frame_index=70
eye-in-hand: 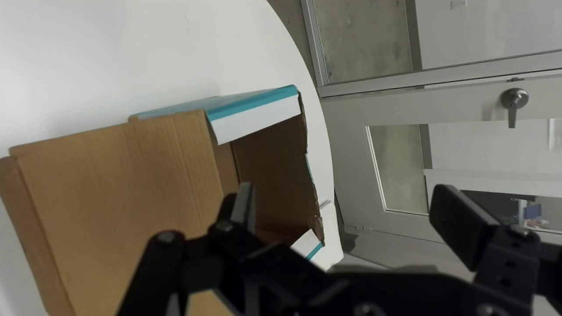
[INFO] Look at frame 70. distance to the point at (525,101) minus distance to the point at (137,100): 89.5 centimetres
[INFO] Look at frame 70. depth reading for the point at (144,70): 41.9 centimetres
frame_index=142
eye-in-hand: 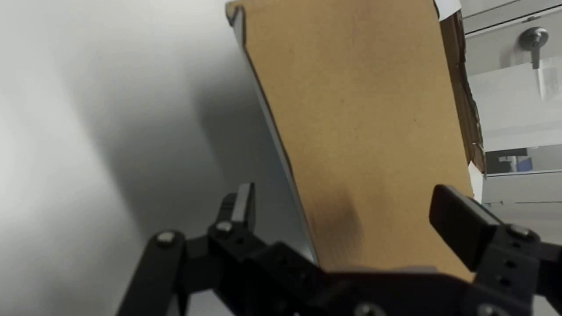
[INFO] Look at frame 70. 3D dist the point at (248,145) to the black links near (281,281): 41.7 centimetres
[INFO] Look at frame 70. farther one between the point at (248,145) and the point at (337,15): the point at (337,15)
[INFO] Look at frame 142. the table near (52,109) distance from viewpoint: 17.5 centimetres
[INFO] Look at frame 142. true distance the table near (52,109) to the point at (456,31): 35.7 centimetres
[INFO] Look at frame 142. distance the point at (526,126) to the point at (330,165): 363.4 centimetres
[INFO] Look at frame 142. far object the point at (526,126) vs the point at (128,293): the point at (526,126)
